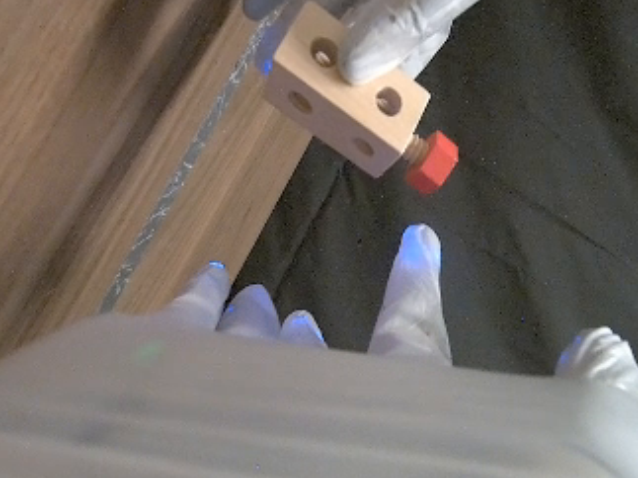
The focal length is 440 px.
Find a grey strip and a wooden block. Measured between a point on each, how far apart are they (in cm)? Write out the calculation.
Grey strip: pixel (147, 234), depth ~ 30.4 cm
Wooden block: pixel (362, 119), depth ~ 17.2 cm
Difference across the image ~ 15.2 cm
Depth difference = 30.4 - 17.2 = 13.2 cm
Distance = sqrt(difference across the image**2 + depth difference**2) = sqrt(15.2**2 + 13.2**2) = 20.1 cm
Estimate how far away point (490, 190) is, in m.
0.621
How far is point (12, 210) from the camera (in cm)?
18.9
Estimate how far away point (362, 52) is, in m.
0.168
